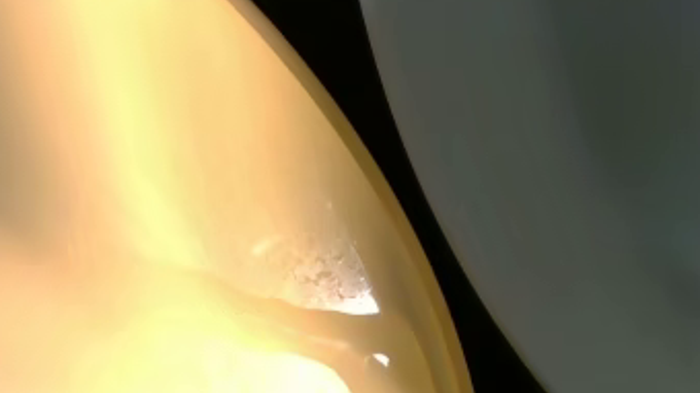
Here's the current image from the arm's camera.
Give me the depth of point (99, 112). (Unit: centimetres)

10.5 centimetres

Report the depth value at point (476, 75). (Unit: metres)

0.077 metres

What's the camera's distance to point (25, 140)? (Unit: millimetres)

109 millimetres

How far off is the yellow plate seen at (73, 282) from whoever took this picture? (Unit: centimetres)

11.2 centimetres

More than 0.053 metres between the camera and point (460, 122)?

Yes

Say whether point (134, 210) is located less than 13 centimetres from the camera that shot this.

Yes

